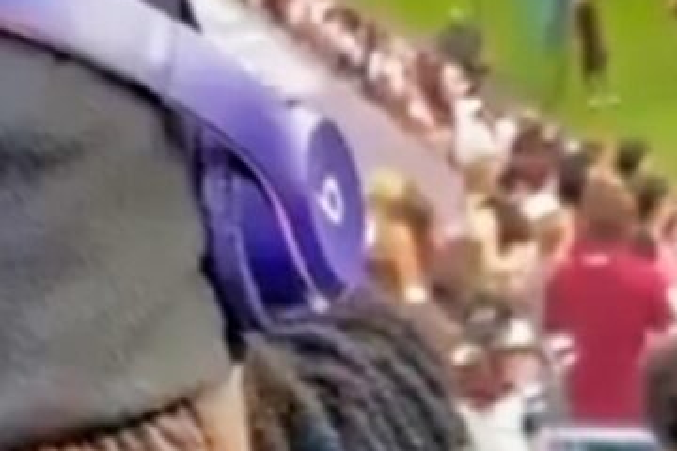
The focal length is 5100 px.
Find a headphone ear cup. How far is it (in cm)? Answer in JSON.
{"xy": [228, 247], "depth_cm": 141.0}
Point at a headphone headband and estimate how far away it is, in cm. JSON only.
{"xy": [31, 15], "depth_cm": 137.1}
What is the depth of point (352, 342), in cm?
173.8
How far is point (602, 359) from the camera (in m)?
1.880
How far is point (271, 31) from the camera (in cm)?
184.4
